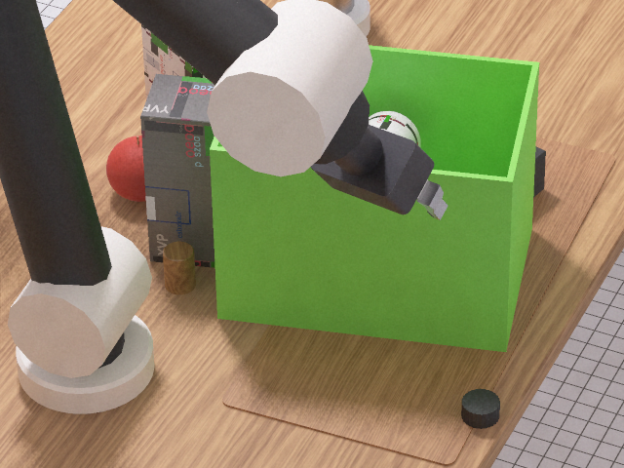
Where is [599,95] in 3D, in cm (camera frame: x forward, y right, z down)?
(323.0, 32.6, -15.8)

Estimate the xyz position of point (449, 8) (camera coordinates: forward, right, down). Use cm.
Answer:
(336.8, 16.3, -26.7)

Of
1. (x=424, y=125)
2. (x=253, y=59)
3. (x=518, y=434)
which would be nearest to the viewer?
(x=253, y=59)

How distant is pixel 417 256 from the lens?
2.83 meters

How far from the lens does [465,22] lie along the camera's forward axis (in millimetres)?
3344

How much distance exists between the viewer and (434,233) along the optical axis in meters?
2.81

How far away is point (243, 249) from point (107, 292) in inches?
6.45

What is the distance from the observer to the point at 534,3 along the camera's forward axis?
11.066 feet

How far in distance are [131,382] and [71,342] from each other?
0.275 feet

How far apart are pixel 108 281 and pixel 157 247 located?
0.714 ft

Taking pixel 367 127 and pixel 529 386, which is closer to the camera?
pixel 367 127

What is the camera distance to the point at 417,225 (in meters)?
2.81

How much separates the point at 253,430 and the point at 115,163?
0.40m

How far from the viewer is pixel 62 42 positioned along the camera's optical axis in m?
3.33

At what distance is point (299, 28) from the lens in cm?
237.3

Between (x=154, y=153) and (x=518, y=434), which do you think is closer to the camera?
(x=154, y=153)

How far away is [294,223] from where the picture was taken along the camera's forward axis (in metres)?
2.84
